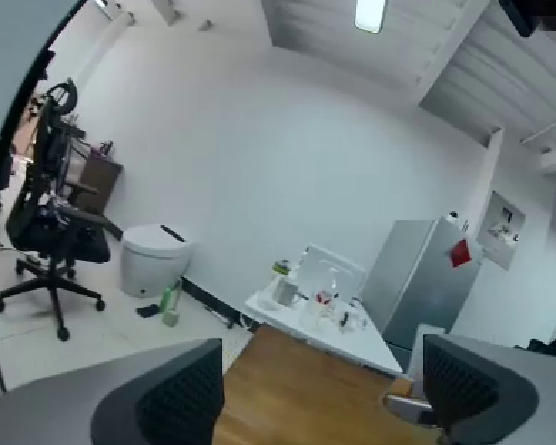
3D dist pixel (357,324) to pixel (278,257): 1.0 meters
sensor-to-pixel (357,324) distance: 0.9 meters
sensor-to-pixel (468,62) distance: 1.1 meters
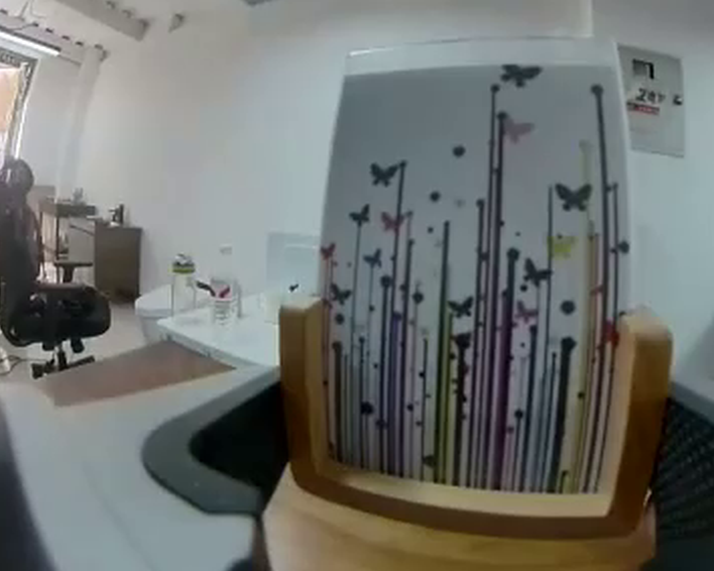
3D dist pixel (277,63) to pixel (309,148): 0.8 meters
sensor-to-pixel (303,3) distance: 1.8 meters
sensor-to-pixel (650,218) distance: 0.9 meters
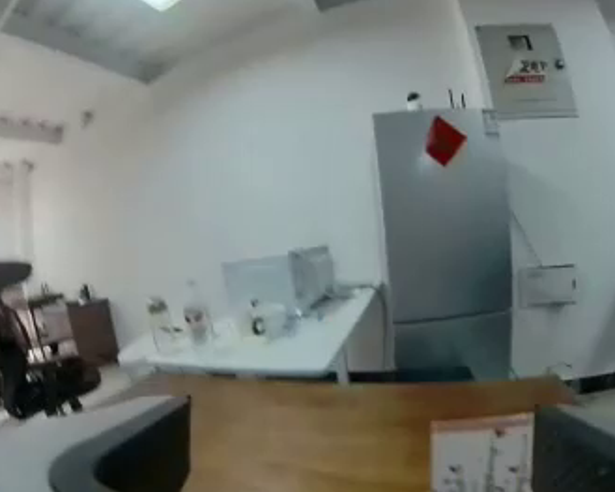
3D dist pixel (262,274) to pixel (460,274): 0.8 meters
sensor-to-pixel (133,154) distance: 2.5 meters
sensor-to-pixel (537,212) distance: 1.1 meters
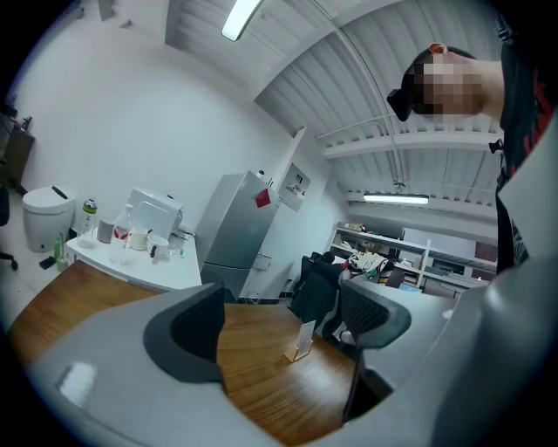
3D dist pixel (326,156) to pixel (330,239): 1.8 meters
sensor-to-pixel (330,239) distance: 3.0 meters
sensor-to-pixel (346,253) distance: 2.7 meters
